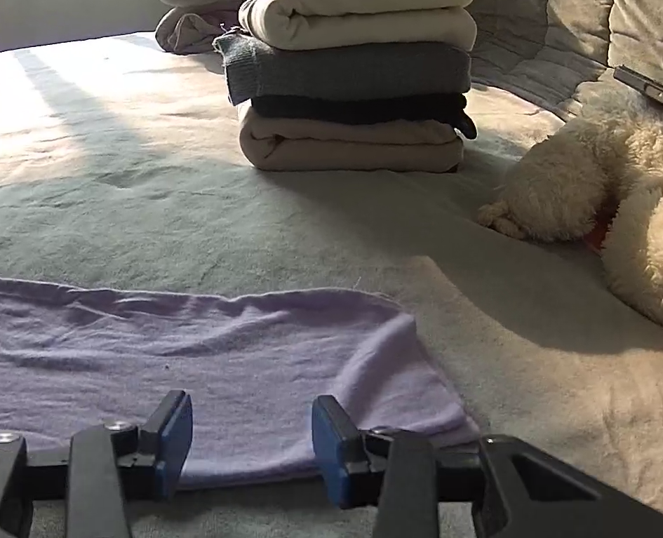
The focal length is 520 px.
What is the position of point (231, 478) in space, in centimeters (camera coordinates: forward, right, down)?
(15.5, -3.1, 6.7)

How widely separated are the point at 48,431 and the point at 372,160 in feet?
1.094

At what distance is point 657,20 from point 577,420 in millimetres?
499

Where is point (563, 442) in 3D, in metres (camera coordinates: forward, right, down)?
(0.181, 0.092, 0.065)

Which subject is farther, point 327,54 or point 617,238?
point 327,54

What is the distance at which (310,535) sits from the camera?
0.143 m

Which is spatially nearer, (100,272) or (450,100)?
(100,272)

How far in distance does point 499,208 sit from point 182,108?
1.301 ft

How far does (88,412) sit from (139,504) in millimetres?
49

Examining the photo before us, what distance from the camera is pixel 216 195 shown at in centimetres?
36.6

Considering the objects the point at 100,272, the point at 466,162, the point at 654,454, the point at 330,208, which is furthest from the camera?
the point at 466,162

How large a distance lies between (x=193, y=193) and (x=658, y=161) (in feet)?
1.082

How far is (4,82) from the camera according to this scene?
2.685 feet

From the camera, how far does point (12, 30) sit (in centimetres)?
209.6

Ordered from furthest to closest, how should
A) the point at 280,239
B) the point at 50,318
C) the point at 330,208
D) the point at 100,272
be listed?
the point at 330,208 → the point at 280,239 → the point at 100,272 → the point at 50,318

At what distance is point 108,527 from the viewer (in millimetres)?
58

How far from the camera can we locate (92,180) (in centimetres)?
38.8

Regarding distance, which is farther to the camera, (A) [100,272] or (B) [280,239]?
(B) [280,239]

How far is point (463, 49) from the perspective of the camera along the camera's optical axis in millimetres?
395

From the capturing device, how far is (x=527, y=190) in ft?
1.090

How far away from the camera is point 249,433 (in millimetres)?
175

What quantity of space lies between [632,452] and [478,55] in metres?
0.715

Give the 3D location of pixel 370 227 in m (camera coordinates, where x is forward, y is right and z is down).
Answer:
(0.329, 0.025, -0.026)
